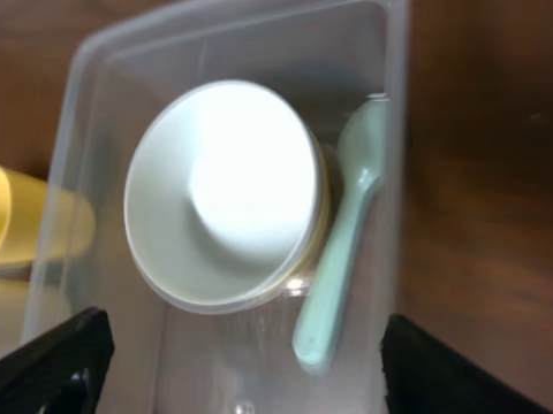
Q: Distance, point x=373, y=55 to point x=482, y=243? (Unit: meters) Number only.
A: 0.109
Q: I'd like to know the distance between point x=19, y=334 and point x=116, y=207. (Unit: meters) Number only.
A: 0.134
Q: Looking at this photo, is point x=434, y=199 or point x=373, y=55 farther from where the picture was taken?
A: point x=434, y=199
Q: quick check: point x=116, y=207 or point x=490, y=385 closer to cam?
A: point x=490, y=385
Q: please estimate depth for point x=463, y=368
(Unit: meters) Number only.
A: 0.070
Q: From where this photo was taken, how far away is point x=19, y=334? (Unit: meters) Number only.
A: 0.259
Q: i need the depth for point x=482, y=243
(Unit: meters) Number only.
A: 0.199
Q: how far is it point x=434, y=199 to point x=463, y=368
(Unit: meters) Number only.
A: 0.154
